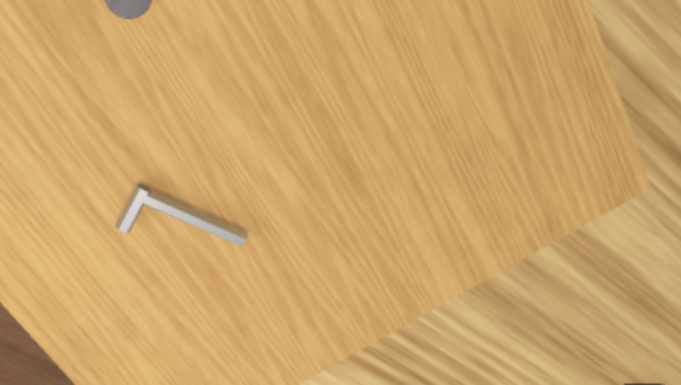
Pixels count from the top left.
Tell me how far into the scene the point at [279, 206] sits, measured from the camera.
Approx. 380 mm
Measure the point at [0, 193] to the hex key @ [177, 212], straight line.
Approx. 81 mm
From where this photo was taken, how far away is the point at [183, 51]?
Approx. 339 mm
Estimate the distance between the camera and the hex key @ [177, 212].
Approx. 361 mm
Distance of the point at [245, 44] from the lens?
Approx. 345 mm
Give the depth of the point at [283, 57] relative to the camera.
Approx. 351 mm
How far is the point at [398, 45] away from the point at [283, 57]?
Approx. 54 mm
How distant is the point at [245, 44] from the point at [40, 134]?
Approx. 101 mm
